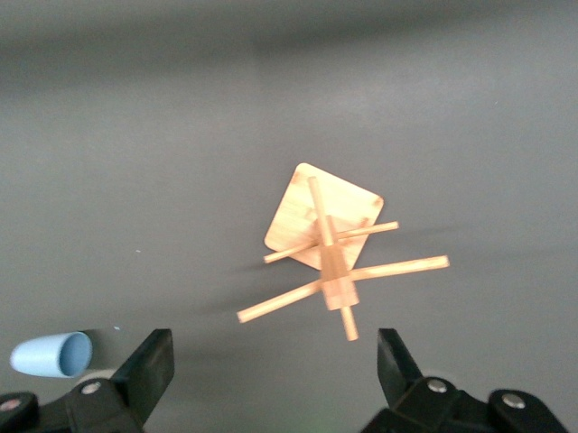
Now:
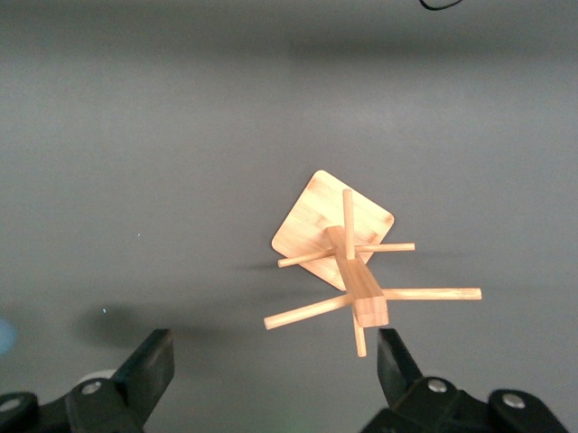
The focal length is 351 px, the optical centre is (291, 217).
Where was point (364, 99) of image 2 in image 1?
[335, 86]
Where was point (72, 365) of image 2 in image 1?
hidden
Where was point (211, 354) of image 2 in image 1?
[223, 357]
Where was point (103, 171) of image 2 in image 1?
[95, 194]
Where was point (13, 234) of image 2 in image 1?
[22, 266]
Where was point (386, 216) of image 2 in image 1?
[375, 198]
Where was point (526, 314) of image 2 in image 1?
[534, 279]
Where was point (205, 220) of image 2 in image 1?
[198, 227]
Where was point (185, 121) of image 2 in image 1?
[165, 134]
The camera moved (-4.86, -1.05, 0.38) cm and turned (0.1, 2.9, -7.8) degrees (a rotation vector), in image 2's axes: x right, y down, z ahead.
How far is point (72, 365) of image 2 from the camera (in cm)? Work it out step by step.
In image 1: hidden, so can't triangulate
Depth ≈ 65.9 cm
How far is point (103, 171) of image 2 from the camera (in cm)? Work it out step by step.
In image 1: (95, 194)
Lens distortion: small
Corrected for the turn = (95, 194) rotated by (-0.1, -2.9, 7.8) degrees = (76, 166)
Parallax in x = 76 - 103 = -27 px
Pixels from centre = 76 - 291 = -215 px
Depth = (focal length · move right - pixels from centre · move ahead) / parallax = (351 · (-4.86) - (-215) · 0.38) / (-27) = (-1705.86 - (-81.7)) / (-27) = -1624.16 / (-27) = 60.2 cm
